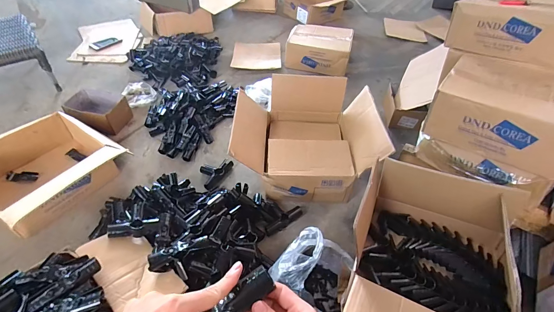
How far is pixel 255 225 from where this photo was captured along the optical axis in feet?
2.811

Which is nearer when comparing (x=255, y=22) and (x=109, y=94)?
(x=109, y=94)

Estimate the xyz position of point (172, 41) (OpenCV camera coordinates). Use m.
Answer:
(-0.563, -0.620, 1.588)

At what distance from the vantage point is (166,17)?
1.685 m

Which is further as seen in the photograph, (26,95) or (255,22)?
(255,22)

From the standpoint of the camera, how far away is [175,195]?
88.9 cm

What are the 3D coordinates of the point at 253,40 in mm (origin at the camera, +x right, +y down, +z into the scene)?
(-148, -716, 1818)

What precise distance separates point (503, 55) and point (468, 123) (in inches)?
12.05

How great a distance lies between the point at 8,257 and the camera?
0.806 meters

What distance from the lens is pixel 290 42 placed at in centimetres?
155.7

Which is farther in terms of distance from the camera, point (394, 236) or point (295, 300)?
point (394, 236)

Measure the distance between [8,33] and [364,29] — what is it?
6.345 feet

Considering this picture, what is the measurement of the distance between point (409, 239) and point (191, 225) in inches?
21.83

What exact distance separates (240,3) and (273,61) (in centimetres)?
65.0

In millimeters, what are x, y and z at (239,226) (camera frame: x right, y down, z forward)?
(-108, 205, 850)

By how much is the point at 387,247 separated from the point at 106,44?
70.42 inches

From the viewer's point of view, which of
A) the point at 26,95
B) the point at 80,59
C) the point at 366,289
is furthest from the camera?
the point at 80,59

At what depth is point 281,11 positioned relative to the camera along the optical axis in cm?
210.6

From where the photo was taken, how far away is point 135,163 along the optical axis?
3.516ft

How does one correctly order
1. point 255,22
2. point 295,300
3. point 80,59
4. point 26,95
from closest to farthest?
1. point 295,300
2. point 26,95
3. point 80,59
4. point 255,22

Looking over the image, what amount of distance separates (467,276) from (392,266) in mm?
161

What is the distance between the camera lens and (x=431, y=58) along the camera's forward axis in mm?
1255

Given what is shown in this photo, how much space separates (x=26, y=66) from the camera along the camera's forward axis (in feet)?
4.049
